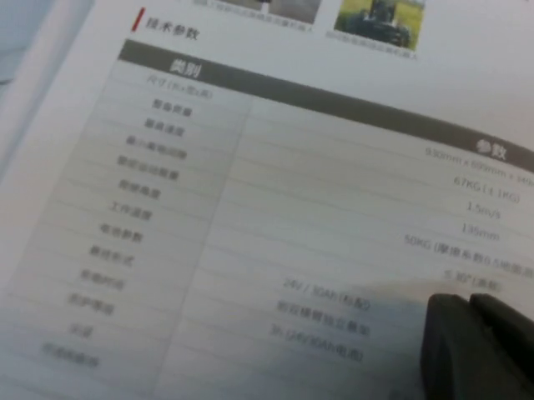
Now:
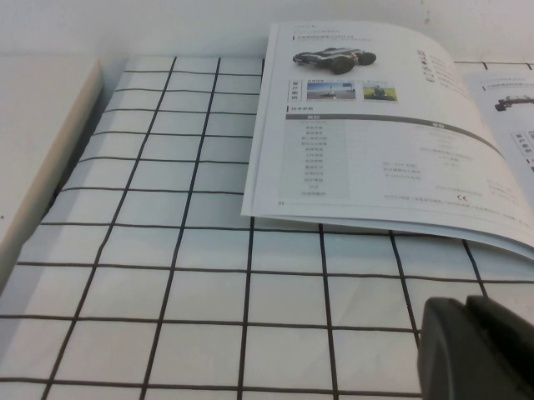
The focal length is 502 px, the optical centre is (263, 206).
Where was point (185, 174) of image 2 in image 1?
out of view
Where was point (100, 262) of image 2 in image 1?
out of view
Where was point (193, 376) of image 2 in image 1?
out of view
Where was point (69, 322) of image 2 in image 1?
out of view
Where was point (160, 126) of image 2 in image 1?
out of view
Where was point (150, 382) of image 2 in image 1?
out of view
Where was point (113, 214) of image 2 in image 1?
out of view
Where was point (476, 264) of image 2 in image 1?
out of view
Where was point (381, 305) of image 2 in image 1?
out of view
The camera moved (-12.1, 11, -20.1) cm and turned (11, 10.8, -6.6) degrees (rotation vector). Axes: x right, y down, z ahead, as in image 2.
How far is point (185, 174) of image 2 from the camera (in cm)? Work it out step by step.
In image 1: out of view, so can't triangulate
Depth by eye ≈ 39.3 cm
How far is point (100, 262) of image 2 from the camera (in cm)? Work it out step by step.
In image 1: out of view, so can't triangulate
Depth by eye ≈ 32.7 cm
